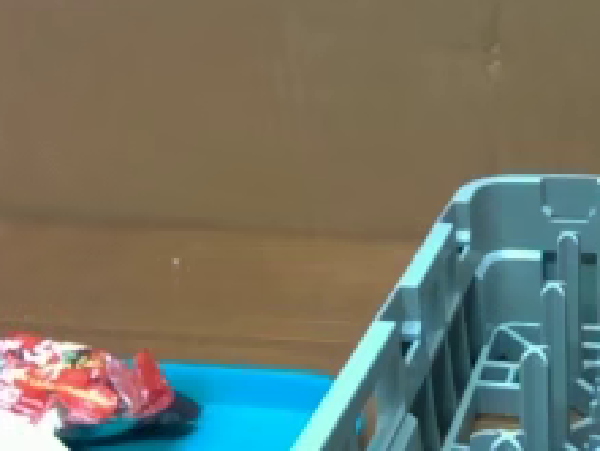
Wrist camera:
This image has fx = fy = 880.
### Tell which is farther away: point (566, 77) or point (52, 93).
Point (52, 93).

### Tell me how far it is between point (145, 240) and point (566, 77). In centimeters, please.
34.8cm.

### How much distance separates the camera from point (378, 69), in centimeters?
63.1cm.

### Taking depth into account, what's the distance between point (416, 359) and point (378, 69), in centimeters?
32.3cm.

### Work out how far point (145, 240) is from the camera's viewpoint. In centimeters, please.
72.7cm.

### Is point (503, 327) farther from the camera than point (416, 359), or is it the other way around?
Point (503, 327).

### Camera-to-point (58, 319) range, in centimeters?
61.5cm.

